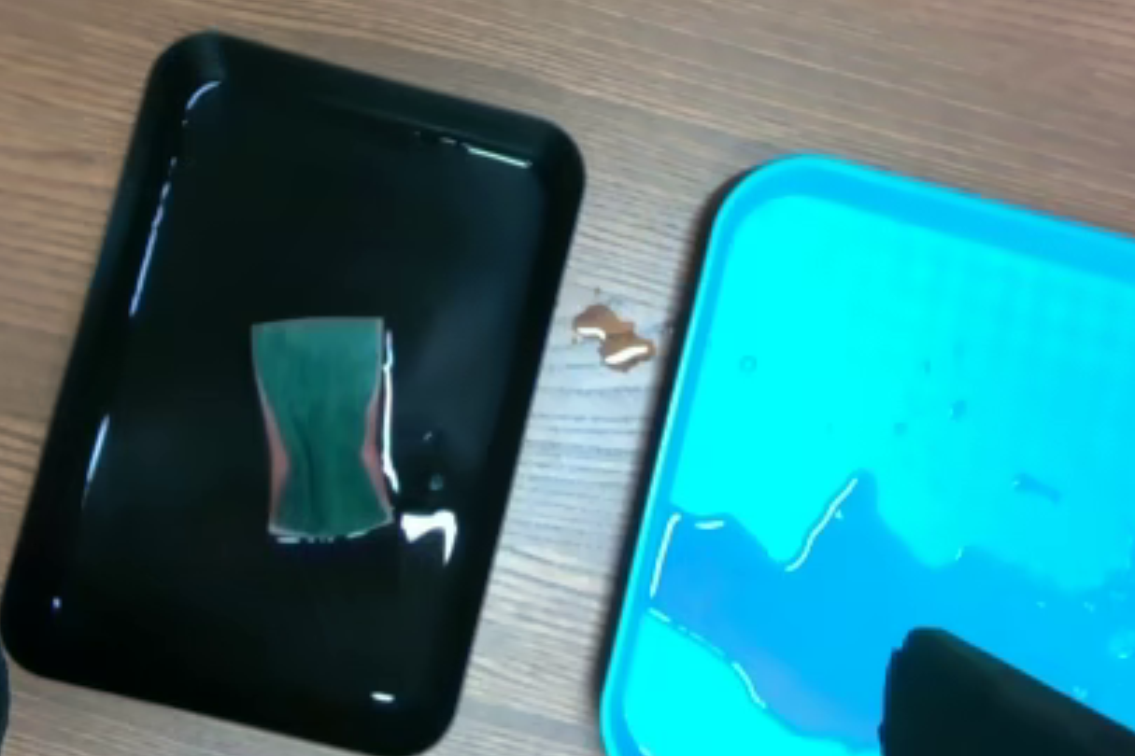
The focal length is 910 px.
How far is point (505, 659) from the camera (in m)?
0.411
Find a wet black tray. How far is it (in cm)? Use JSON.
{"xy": [152, 261], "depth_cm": 40.8}
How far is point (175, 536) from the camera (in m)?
0.402
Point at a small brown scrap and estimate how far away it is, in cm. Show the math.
Location: (612, 343)
Opposite edges: (585, 308), (638, 362)
Size in pixels = √((638 − 585)² + (362 − 308)²) = 76 px
Actual size ≈ 3.5 cm
Distance from the camera = focal length × actual size ÷ size in pixels = 910 × 3.5 ÷ 76 = 41.9 cm
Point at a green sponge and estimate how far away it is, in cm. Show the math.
Location: (318, 424)
Opposite edges: (318, 317), (325, 541)
Size in pixels = √((325 − 318)² + (541 − 317)²) = 224 px
Actual size ≈ 9.4 cm
Distance from the camera = focal length × actual size ÷ size in pixels = 910 × 9.4 ÷ 224 = 38.2 cm
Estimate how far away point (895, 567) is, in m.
0.423
